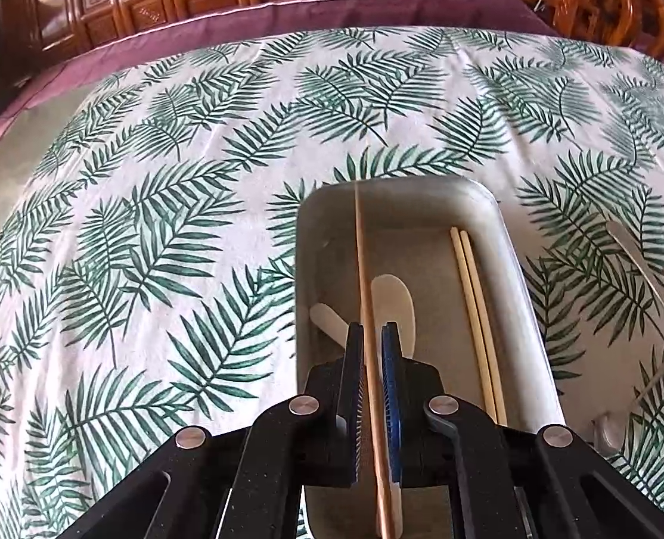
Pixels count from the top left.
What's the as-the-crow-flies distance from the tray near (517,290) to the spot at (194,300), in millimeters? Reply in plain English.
About 212 mm apart.
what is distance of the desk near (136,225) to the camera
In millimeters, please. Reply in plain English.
Looks like 292 mm.
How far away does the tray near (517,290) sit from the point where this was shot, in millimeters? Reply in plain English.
I'd estimate 177 mm.
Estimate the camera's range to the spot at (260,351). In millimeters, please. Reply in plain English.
I'd estimate 227 mm.
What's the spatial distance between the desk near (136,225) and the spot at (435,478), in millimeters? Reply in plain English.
The distance is about 309 mm.
